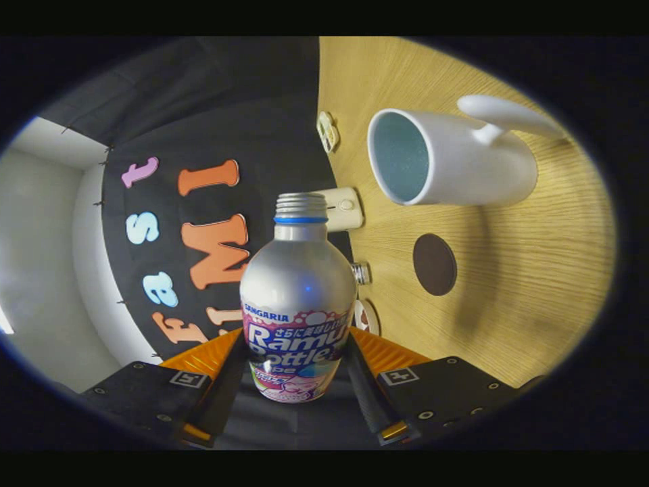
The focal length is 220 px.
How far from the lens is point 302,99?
0.77 m

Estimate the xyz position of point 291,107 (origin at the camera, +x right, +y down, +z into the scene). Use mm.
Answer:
(-112, -668, 775)

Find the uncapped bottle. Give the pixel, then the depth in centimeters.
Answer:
(297, 297), 9.9 centimeters

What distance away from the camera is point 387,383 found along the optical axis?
0.07m

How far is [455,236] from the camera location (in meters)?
0.26

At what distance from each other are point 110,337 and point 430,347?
72.56 inches

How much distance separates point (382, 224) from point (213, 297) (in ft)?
2.66

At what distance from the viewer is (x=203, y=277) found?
2.802ft

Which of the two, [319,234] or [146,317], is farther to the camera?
[146,317]

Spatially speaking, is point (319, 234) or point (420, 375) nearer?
point (420, 375)

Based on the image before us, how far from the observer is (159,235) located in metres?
0.80

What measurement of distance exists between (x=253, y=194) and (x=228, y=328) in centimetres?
72.3

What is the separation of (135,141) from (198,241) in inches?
28.25

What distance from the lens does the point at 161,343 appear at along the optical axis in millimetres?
880

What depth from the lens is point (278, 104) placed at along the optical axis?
29.91 inches

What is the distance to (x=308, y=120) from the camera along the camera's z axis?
79.6cm

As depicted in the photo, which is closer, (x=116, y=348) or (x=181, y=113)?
(x=181, y=113)

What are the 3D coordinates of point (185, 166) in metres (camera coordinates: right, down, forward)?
(-0.577, -0.396, 0.762)
